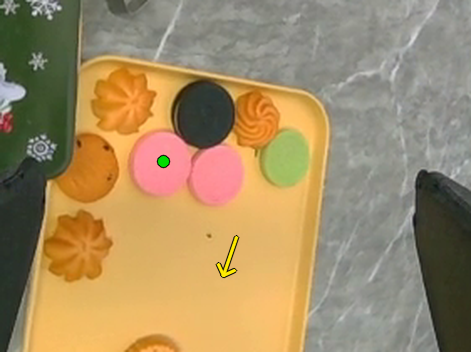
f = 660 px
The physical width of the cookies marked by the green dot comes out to 4.1 cm.
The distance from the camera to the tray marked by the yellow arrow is 48.3 cm.
